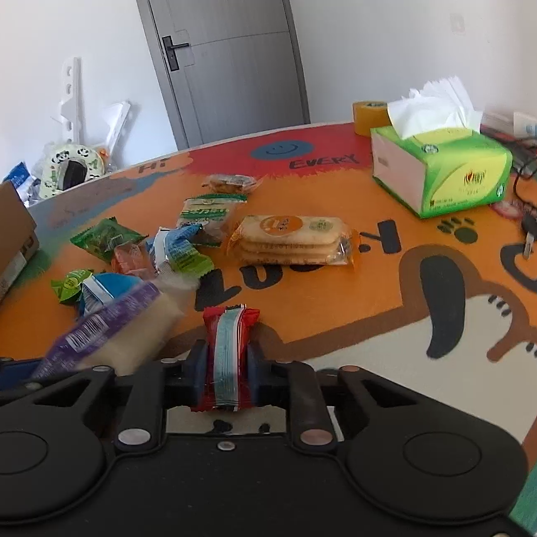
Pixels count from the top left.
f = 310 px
Tell me whether the biscuits is left or right of the tissue box at pixel (442, 174) in the image. Answer: Left
Toward the red pack: must the tissue box at pixel (442, 174) shift left or right in the frame? Answer: Left
In image coordinates, must the biscuits move up or down to reach the red pack? Answer: Down
Which way, up or down in the image, would the tissue box at pixel (442, 174) have to slide to end up at the red pack? Answer: Down
Using the red pack as the baseline, is the tissue box at pixel (442, 174) closer to the camera or farther from it? Answer: Farther
